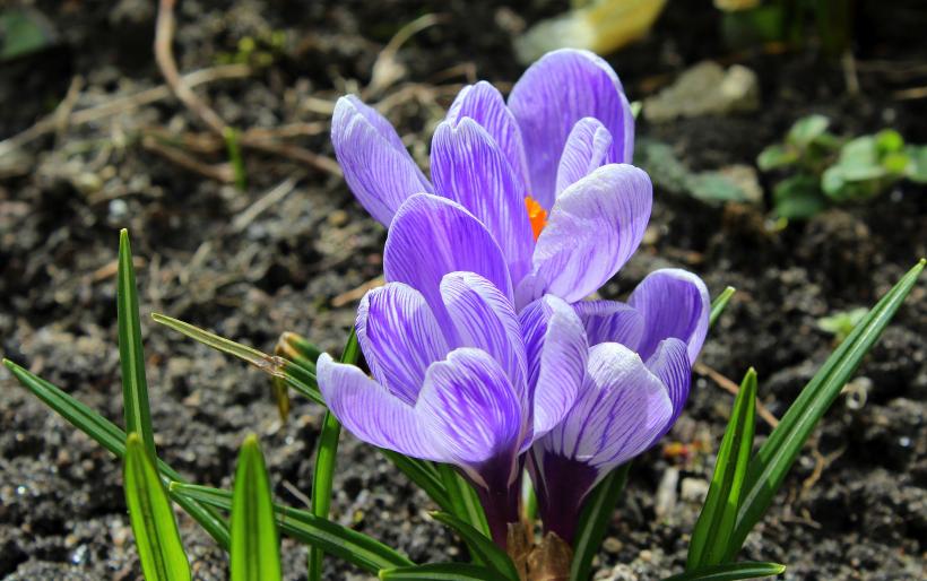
<question>I'd like the distance from the camera to the flower cluster at <514, 294>. (Unit: centimeters) Just the number.</question>
<answer>22.9</answer>
<question>I'd like the distance from the camera to the green leaf at <311, 530>. (Unit: centimeters) Just the number.</question>
<answer>23.1</answer>
<question>I'd like the distance from the camera to the spot at <899, 354>. (Unit: centimeters) Just the number.</question>
<answer>34.4</answer>
<question>I'd like the distance from the camera to the crocus flower at <450, 357>. (Unit: centimeters) Just the number.</question>
<answer>19.6</answer>
<question>I'd like the distance from the camera to the purple petal at <484, 188>. (Unit: centimeters) Just the number.</question>
<answer>21.8</answer>
<question>I'd like the distance from the camera to the spot at <91, 469>. (Unit: centimeters) Just the number.</question>
<answer>32.1</answer>
<question>Work out how far the spot at <882, 375> is from the camera's viewpoint. (Unit: centimeters) Just the number.</question>
<answer>34.0</answer>
<question>Camera distance of the spot at <555, 406> in centimeters? Just the number.</question>
<answer>20.2</answer>
